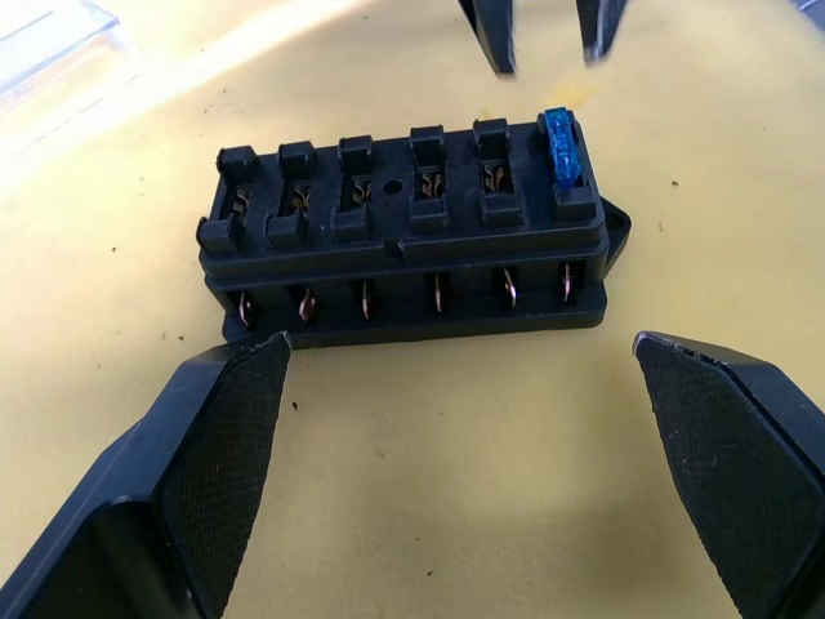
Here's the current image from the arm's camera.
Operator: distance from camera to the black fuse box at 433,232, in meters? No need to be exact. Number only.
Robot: 0.11
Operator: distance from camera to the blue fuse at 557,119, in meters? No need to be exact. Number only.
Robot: 0.11
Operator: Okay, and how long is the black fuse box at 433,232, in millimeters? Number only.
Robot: 103
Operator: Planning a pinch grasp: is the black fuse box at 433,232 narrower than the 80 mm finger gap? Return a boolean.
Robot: true
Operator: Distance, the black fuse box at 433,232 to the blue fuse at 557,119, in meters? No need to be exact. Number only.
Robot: 0.04
